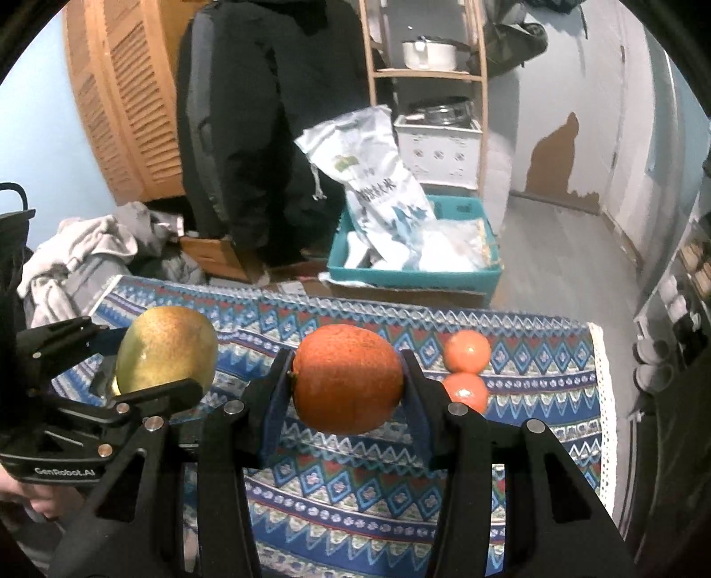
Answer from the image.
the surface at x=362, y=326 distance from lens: 41 centimeters
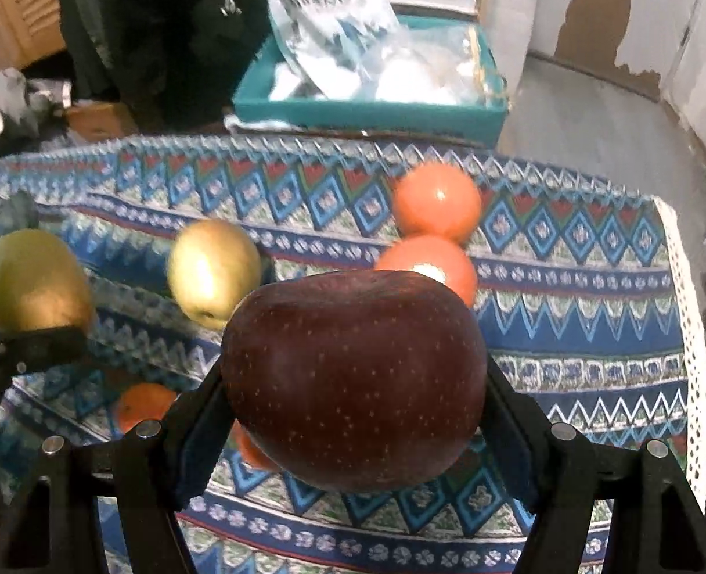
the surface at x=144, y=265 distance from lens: 27 centimeters
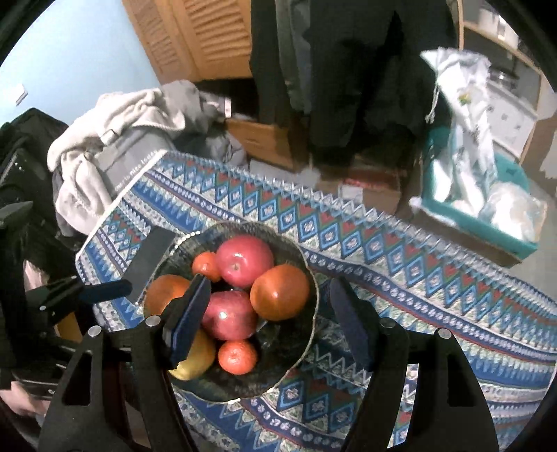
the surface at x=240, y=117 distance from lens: 85 centimeters
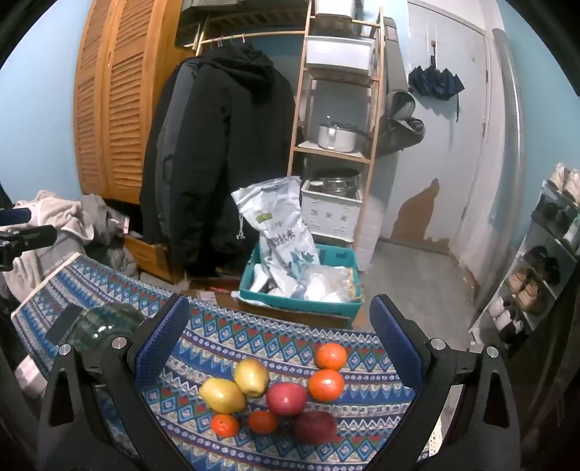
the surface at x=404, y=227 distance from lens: 154 centimeters
